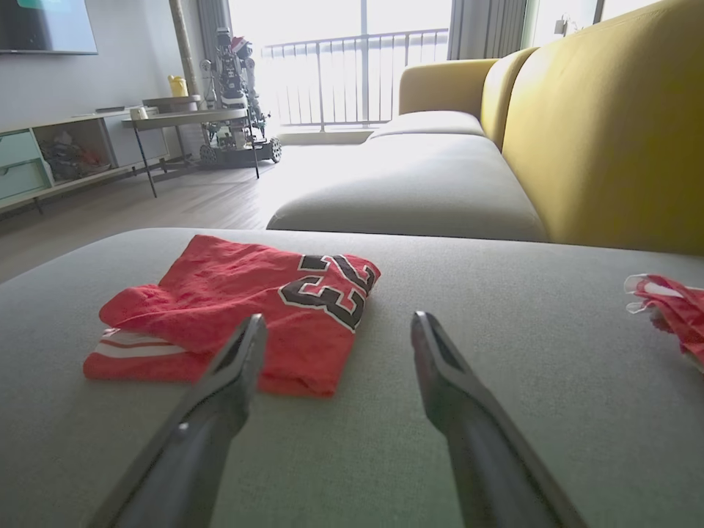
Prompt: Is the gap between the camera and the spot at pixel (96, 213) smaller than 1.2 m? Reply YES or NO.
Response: NO

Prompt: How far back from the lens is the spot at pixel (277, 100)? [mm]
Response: approx. 3754 mm

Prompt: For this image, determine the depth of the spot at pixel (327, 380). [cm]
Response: approx. 23.5 cm

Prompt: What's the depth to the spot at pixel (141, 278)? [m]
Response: approx. 0.412 m

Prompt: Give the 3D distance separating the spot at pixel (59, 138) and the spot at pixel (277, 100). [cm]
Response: approx. 215.2 cm

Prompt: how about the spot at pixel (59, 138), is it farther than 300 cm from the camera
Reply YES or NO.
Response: NO

